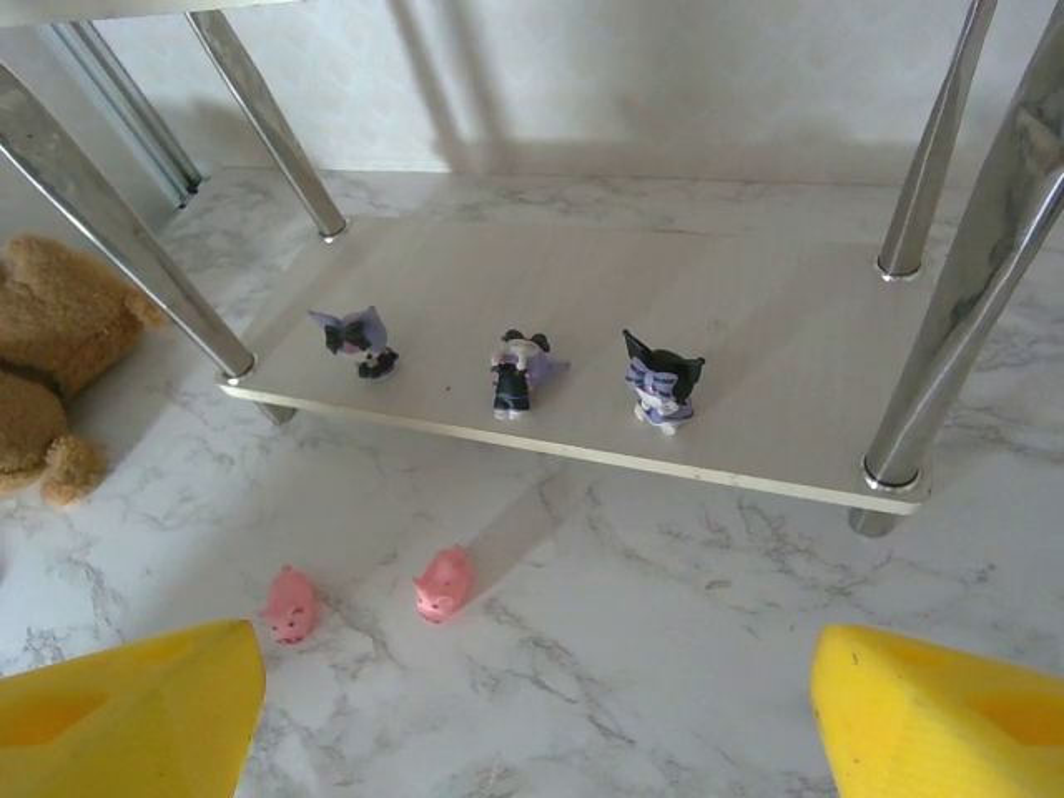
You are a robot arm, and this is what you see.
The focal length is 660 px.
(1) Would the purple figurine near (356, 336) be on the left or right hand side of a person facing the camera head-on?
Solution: right
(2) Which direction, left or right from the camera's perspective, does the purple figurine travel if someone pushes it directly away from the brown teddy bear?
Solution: right
